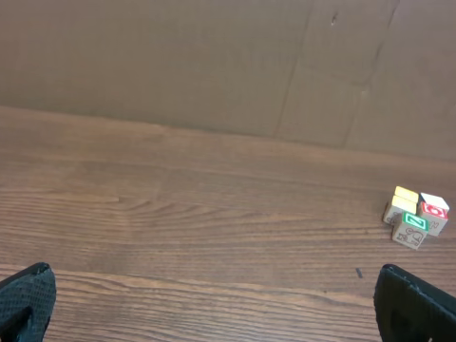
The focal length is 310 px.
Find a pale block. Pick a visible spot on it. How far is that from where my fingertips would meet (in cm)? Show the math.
Where the fingertips would meet: pixel (207, 281), depth ≈ 9.5 cm
Pale block: pixel (411, 228), depth ≈ 37.6 cm
Forward = object depth - fingertip depth = 37.6 - 9.5 = 28.1 cm
Right of the fingertips ≈ 24.8 cm
Down from the fingertips ≈ 3.6 cm
Straight-line distance = sqrt(forward^2 + right^2 + down^2) = sqrt(28.1^2 + 24.8^2 + 3.6^2) = 37.7 cm
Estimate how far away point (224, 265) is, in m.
0.32
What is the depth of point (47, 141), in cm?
49.4
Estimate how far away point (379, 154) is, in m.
0.62
